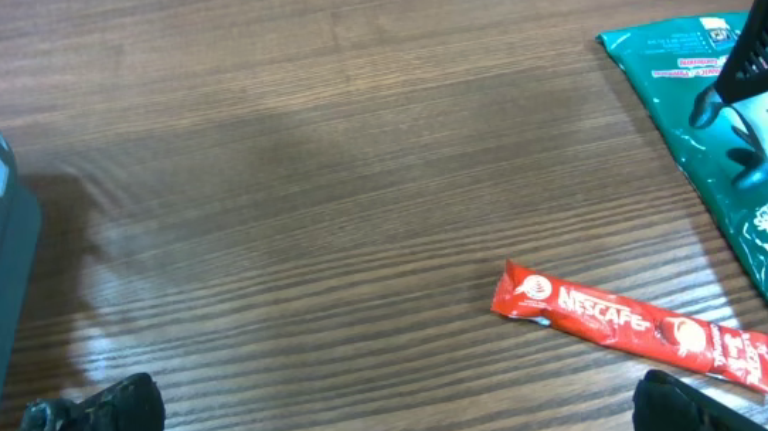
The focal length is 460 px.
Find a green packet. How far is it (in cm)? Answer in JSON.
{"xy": [760, 149], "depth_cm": 29.7}
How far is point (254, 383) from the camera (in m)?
0.23
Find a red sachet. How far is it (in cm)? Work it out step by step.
Location: (636, 328)
Opposite edges: (640, 355), (654, 306)
Span in the image = sqrt((654 - 640)^2 + (355 - 306)^2) = 51 px
True span: about 2.8 cm
Distance = focal length * true span / span in the image = 460 * 2.8 / 51 = 25.3 cm
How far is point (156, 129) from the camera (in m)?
0.31
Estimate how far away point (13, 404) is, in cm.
22.3
